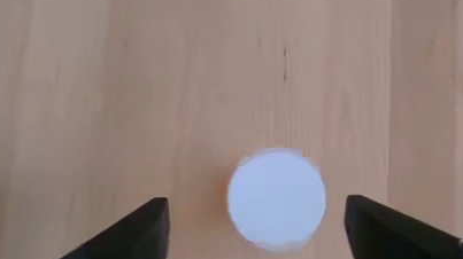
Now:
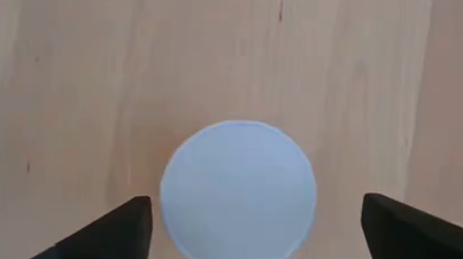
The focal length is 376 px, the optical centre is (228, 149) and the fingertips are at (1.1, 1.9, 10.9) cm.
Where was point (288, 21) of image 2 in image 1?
[291, 79]
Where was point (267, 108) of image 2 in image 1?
[281, 140]
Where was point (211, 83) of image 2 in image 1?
[241, 126]
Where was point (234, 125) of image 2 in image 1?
[272, 152]
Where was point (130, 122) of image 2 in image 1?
[185, 157]
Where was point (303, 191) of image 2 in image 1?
[316, 196]
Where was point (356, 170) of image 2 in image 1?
[350, 179]
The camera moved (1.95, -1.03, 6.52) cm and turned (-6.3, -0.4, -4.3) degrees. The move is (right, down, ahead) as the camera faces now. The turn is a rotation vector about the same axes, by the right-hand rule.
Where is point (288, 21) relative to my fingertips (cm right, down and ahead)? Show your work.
Match in image 1: (291, 79)
Lens distortion: small
With the camera's turn undone = (291, 79) rotated by (6.3, 0.4, 4.3) degrees = (302, 40)
Disparity in y = 40 − 21 = 19 px
Pixels from centre = 40 − 149 = -109 px
Depth = (focal length × move down − pixels from centre × move ahead) / disparity = (376 × (-1.03) − (-109) × 6.52) / 19 = (-387.28 − (-710.68)) / 19 = 323.4 / 19 = 17.0 cm
Right of the camera = (x − centre x) × depth / focal length = (288 − 228) × 17.0 / 376 = 2.7 cm
Down from the camera = (y − centre y) × depth / focal length = (21 − 149) × 17.0 / 376 = -5.8 cm
Offset = (right, down, depth) − fingertips = (2.7, -5.8, 17.0) − (1.1, 1.9, 10.9) = (1.6, -7.7, 6.1) cm
Between the fingers? no
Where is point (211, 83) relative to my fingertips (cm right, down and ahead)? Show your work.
Match in image 1: (241, 126)
Lens distortion: small
With the camera's turn undone = (241, 126) rotated by (6.3, 0.4, 4.3) degrees = (247, 85)
Disparity in x = 247 − 211 = 36 px
Pixels from centre = 247 − 228 = 19 px
Depth = (focal length × move right − pixels from centre × move ahead) / disparity = (376 × 1.95 − 19 × 6.52) / 36 = (733.2 − 123.88) / 36 = 609.32 / 36 = 16.9 cm
Right of the camera = (x − centre x) × depth / focal length = (211 − 228) × 16.9 / 376 = -0.8 cm
Down from the camera = (y − centre y) × depth / focal length = (83 − 149) × 16.9 / 376 = -3.0 cm
Offset = (right, down, depth) − fingertips = (-0.8, -3.0, 16.9) − (1.1, 1.9, 10.9) = (-1.9, -4.9, 6.0) cm
Between the fingers? no
